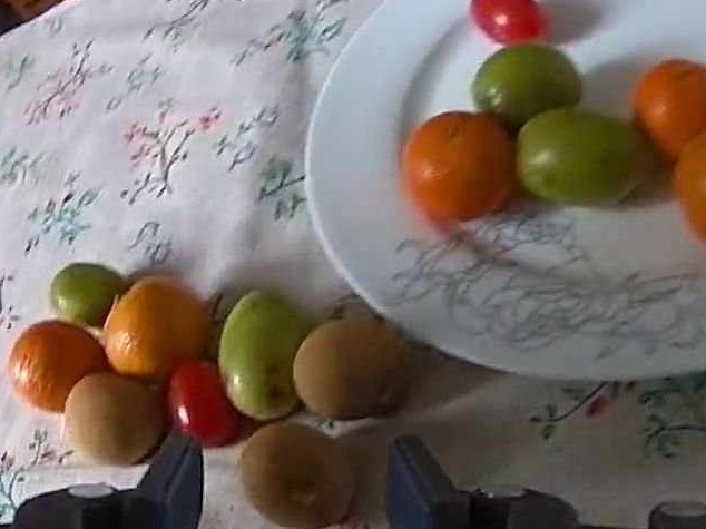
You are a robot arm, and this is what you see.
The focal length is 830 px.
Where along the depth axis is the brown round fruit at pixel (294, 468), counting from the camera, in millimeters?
The brown round fruit at pixel (294, 468) sits about 193 millimeters away.
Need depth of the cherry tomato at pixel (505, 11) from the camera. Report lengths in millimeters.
Approximately 256 millimeters.
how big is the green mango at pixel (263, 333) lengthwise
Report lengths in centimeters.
3.5 centimeters.
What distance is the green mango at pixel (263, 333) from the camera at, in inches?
Roughly 8.8 inches.
